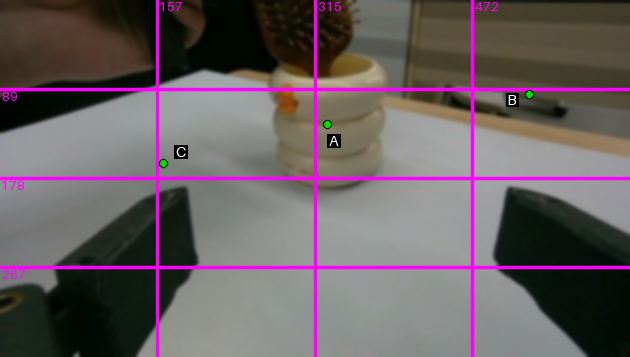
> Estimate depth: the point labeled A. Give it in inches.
10.2
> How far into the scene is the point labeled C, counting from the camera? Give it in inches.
13.7
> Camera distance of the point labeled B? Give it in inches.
48.7
